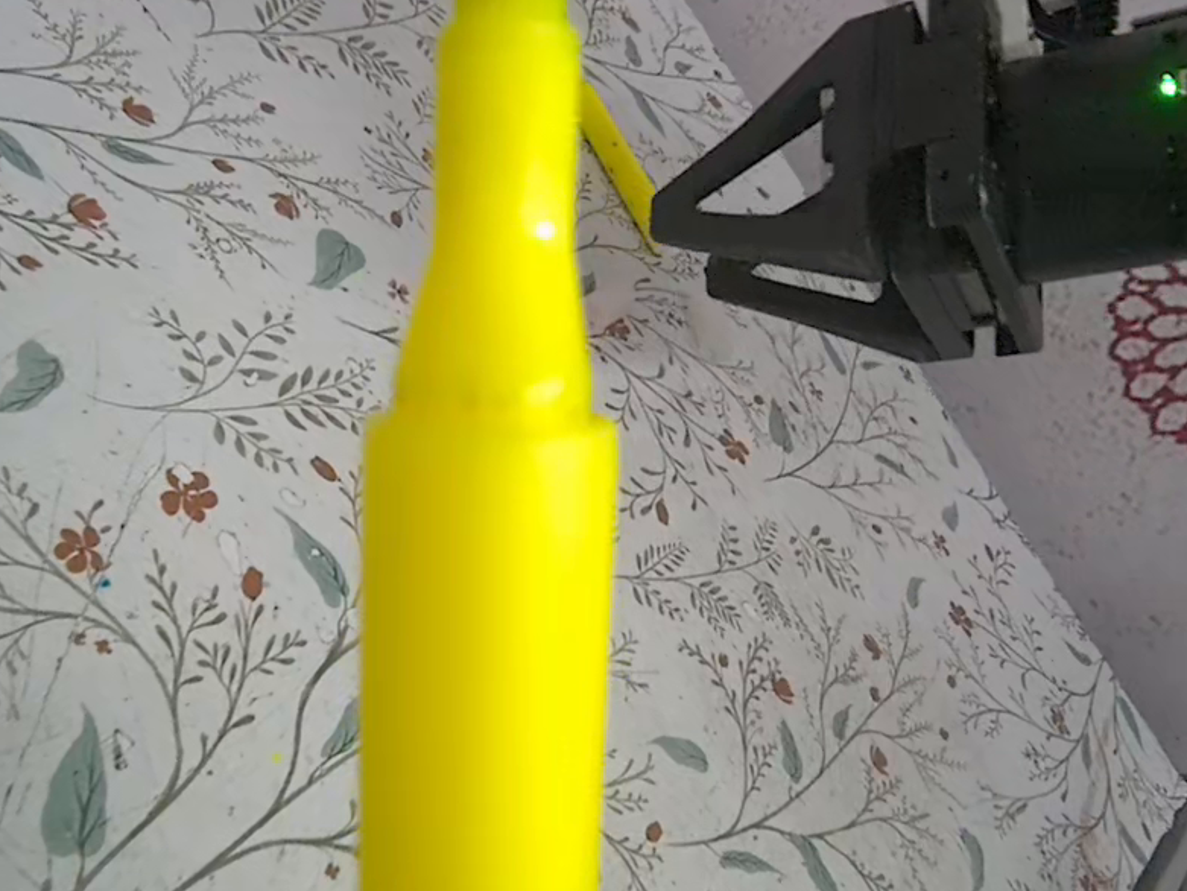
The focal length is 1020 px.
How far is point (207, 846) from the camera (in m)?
0.24
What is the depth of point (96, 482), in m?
0.27
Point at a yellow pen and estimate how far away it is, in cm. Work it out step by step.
Pixel: (488, 639)
Opposite edges: (362, 649), (608, 662)
Size in the image = √((608 − 362)² + (662 − 649)²) = 246 px
Physical size ≈ 1.4 cm
Distance = focal length × physical size ÷ size in the image = 1020 × 1.4 ÷ 246 = 5.8 cm
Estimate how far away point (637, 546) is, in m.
0.40
